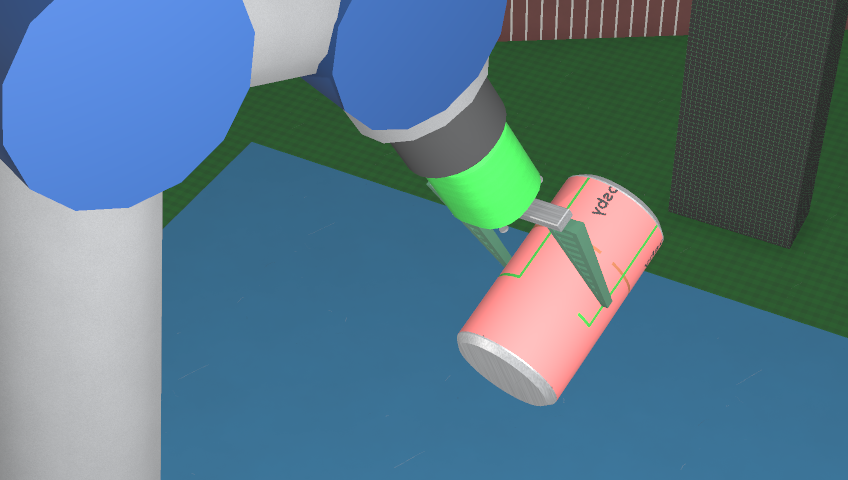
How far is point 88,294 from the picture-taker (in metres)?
0.562

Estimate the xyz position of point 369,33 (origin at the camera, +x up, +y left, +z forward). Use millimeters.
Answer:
(86, 23, 622)

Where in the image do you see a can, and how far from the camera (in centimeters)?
[552,296], 80.7 centimeters

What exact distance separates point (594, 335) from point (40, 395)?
340 millimetres

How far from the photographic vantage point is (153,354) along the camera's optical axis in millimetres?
610

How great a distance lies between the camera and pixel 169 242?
4.724ft

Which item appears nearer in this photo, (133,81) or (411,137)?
(133,81)

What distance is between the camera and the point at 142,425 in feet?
2.035

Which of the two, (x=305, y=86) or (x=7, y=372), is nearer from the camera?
(x=7, y=372)

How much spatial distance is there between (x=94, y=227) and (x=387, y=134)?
0.191m

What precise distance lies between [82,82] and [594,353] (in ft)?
2.893

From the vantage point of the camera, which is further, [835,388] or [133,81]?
[835,388]

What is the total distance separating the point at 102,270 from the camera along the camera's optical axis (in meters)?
0.558

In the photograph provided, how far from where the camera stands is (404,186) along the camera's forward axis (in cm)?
274.2

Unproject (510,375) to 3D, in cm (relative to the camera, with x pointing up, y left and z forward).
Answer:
(-7.4, -4.8, 81.6)

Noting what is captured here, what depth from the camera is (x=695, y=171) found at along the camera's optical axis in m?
2.583

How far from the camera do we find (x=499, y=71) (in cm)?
301.5

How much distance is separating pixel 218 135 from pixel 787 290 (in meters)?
2.093
